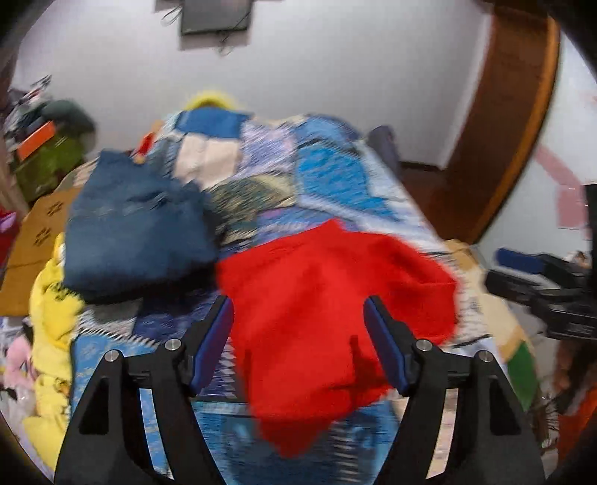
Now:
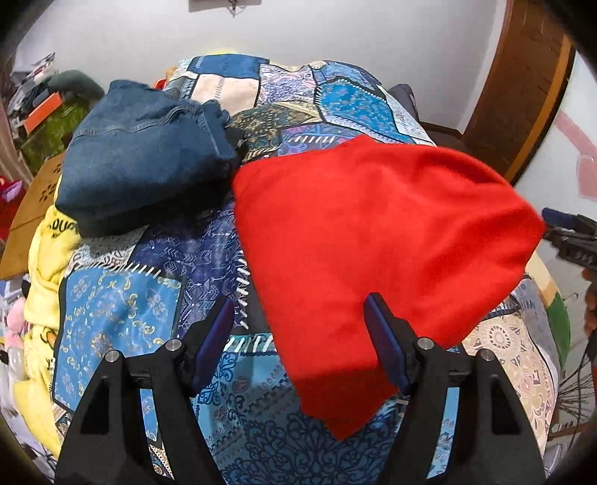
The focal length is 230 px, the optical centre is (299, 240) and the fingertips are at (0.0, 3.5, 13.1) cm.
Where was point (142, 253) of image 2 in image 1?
[143, 326]
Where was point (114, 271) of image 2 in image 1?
[118, 340]
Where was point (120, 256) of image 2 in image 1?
[122, 326]
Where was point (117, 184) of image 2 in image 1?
[114, 276]
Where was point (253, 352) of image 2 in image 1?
[237, 415]
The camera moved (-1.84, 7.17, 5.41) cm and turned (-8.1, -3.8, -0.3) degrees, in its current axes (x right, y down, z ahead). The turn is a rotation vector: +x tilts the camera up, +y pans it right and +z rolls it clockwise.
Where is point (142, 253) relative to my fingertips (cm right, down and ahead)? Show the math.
In image 1: (143, 326)
Lens distortion: too large to triangulate
Estimated depth ≈ 24.2 cm
Right of the camera ≈ -19.9 cm
Down from the camera ≈ 1.6 cm
From the fingertips = (right, down, depth) - fingertips = (-19.9, 1.6, 24.2) - (0.0, 3.5, 13.1) = (-19.9, -1.9, 11.1) cm
Between the fingers? no
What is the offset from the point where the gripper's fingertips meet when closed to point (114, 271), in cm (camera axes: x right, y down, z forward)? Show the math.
In image 1: (118, 340)
Lens distortion: too large to triangulate
Estimated depth ≈ 21.6 cm
Right of the camera ≈ -23.2 cm
Down from the camera ≈ 3.8 cm
From the fingertips = (right, down, depth) - fingertips = (-23.2, 3.8, 21.6) - (0.0, 3.5, 13.1) = (-23.2, 0.3, 8.5) cm
Between the fingers? no
